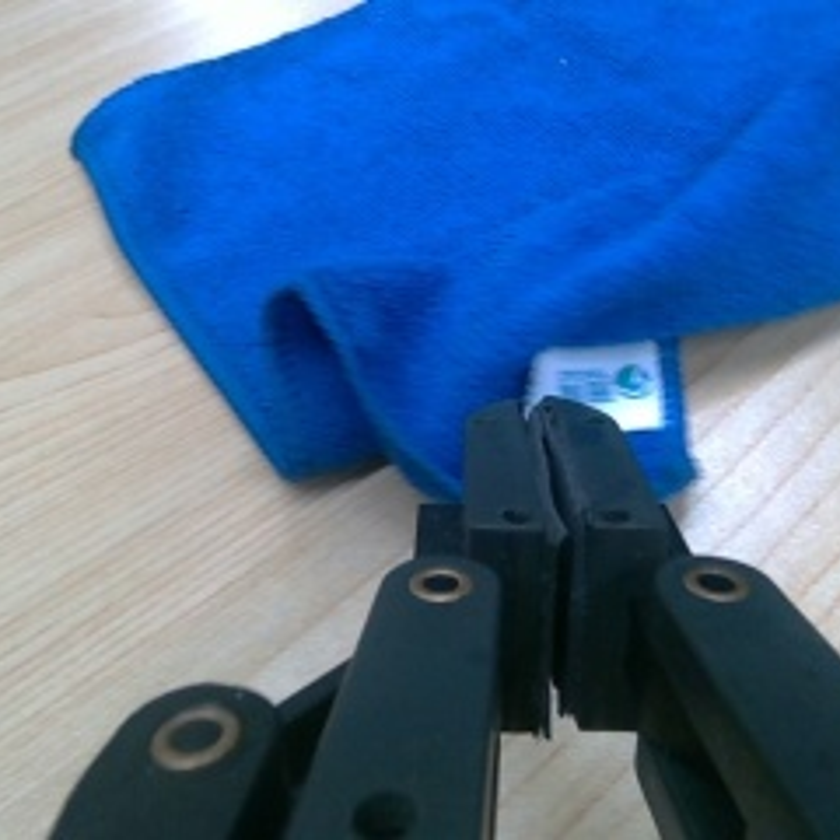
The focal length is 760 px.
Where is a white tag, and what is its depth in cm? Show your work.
Position in the image: (607, 376)
Edges: (530, 386), (663, 386)
Apparent span = 663 - 530 = 133 px
Physical span ≈ 2.8 cm
Distance = focal length * physical span / apparent span = 760 * 2.8 / 133 = 16.0 cm
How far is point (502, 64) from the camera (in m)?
0.238
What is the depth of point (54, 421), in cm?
17.1
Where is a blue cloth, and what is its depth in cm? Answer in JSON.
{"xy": [432, 190], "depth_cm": 20.4}
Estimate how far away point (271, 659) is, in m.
0.137
